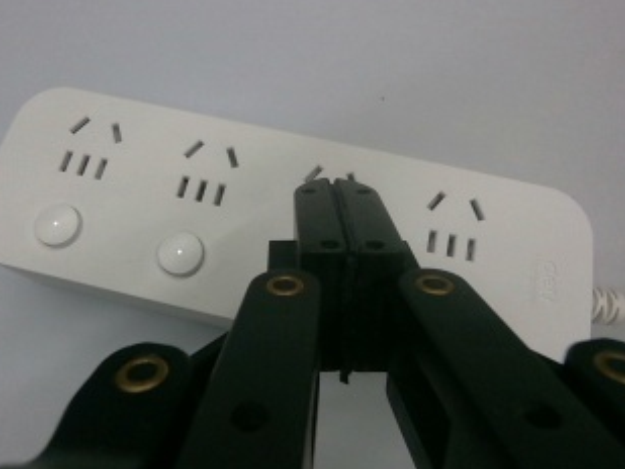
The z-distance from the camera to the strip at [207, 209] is 146mm.
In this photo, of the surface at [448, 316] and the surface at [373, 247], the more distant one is the surface at [373, 247].
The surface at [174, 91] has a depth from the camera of 195mm.
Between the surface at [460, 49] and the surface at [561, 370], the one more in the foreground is the surface at [561, 370].
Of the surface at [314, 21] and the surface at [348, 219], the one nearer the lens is the surface at [348, 219].
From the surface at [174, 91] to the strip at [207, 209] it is 79mm.
